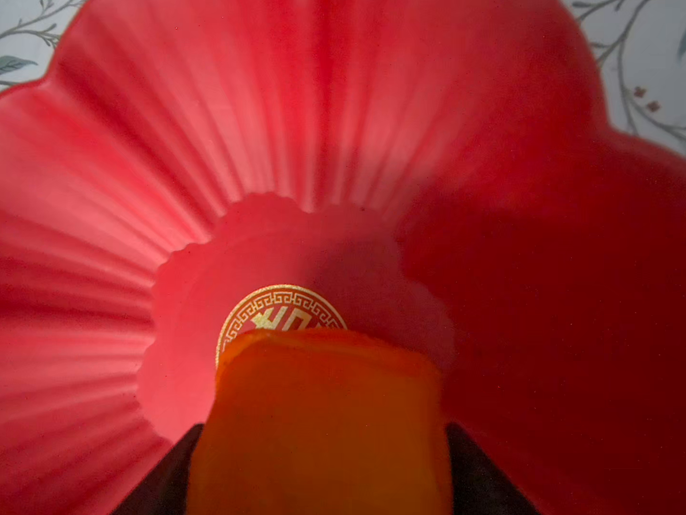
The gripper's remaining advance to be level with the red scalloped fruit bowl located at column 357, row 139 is 6.1 cm.
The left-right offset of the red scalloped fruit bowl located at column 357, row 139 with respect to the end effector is 1.3 cm to the right.
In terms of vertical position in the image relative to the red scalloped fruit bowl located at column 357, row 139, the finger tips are further down.
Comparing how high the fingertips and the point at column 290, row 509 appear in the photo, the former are higher.
